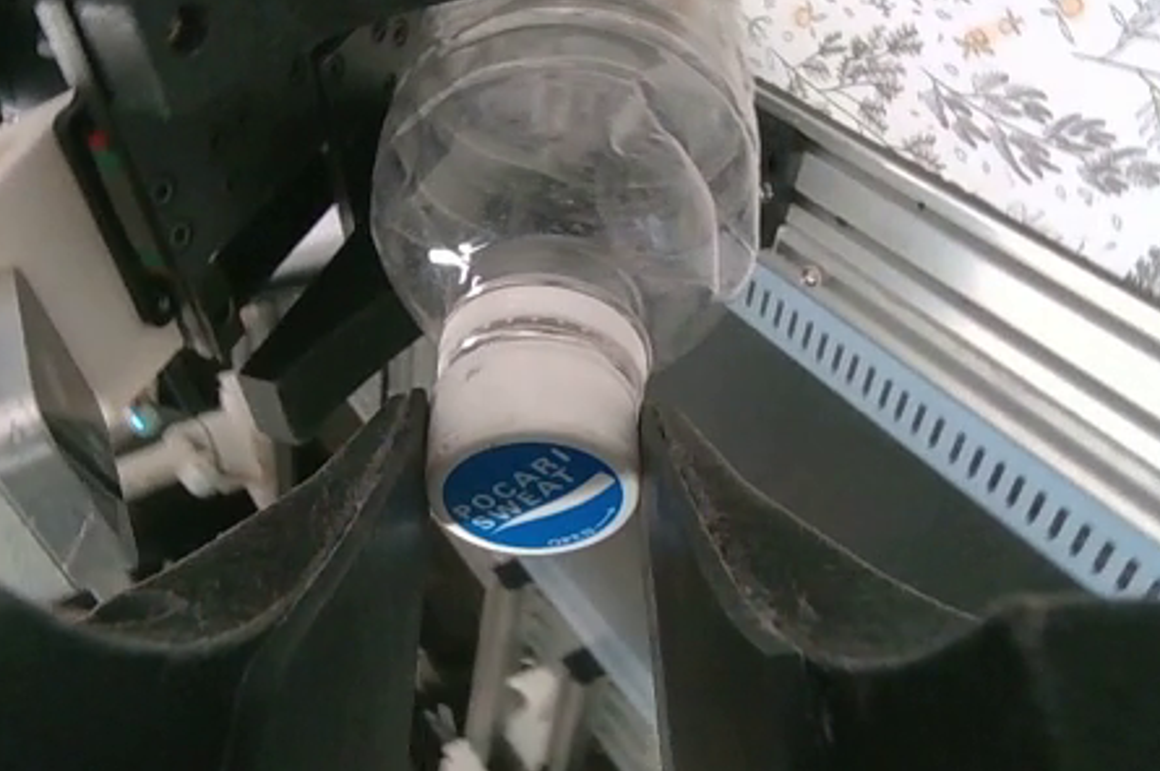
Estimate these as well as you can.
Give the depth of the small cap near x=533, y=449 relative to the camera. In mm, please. The depth of the small cap near x=533, y=449 is 128mm.
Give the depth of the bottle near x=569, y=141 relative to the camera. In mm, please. The depth of the bottle near x=569, y=141 is 162mm.
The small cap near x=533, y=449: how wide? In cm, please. The estimated width of the small cap near x=533, y=449 is 2.7cm.
